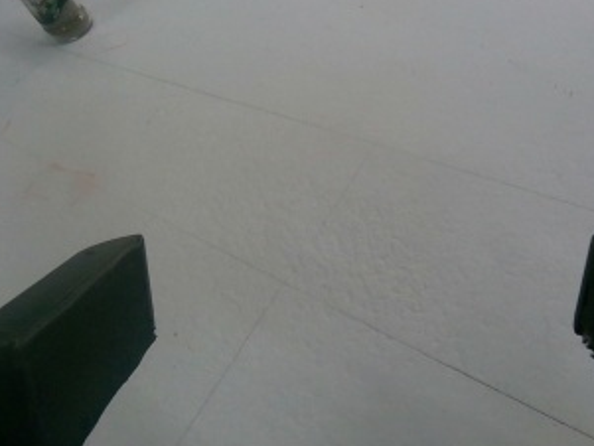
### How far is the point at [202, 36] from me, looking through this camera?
approximately 33.5 centimeters

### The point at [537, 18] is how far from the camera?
approximately 26.1 centimeters

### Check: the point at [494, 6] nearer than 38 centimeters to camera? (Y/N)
Y

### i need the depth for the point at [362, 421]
approximately 16.5 centimeters

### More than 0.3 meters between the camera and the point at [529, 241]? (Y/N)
N

